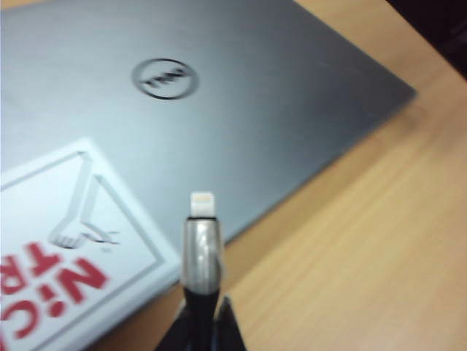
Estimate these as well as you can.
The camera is 173 millimetres above the work surface.
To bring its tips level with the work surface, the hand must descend 73 millimetres.
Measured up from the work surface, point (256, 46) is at 20 millimetres.
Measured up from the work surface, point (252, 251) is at 0 millimetres.
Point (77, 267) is 20 millimetres above the work surface.
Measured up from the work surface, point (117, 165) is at 20 millimetres.
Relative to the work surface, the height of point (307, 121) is 19 millimetres.
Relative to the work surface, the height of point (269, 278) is 0 millimetres.
